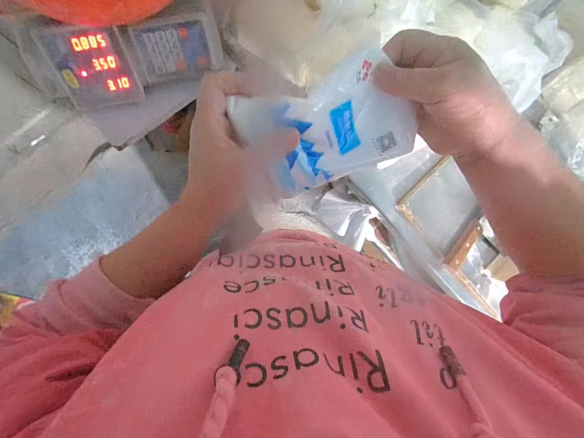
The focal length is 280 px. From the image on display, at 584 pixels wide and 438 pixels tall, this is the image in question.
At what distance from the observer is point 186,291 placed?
21.5 cm

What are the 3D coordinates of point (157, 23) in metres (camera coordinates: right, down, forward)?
(-0.232, -0.339, 0.487)

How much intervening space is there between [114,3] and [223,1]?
177 millimetres

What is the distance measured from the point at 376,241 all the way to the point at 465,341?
2.592 feet

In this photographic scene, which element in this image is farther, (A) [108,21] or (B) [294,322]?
(A) [108,21]

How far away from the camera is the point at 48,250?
1.232 meters

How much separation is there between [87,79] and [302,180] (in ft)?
1.628

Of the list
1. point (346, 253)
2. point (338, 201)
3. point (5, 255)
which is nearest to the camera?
point (346, 253)

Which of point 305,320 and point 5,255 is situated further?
point 5,255

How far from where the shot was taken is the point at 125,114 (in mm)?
571

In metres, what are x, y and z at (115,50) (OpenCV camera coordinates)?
(-0.307, -0.294, 0.490)

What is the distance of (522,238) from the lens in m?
0.267

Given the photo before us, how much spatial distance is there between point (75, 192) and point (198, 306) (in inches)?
56.41

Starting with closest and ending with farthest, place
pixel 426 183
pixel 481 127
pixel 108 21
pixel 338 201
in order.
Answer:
pixel 481 127, pixel 108 21, pixel 426 183, pixel 338 201

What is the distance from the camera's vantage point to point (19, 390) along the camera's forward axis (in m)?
0.162

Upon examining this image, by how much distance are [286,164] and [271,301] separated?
120 mm

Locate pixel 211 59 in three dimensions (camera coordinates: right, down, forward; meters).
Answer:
(-0.156, -0.309, 0.543)

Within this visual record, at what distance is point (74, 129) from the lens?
1179 mm

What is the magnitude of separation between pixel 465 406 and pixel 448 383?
0.57 inches

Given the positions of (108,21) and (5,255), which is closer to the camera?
(108,21)

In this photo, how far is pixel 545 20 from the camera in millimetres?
566

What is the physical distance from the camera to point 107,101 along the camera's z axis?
544 millimetres

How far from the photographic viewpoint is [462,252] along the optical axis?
23.15 inches
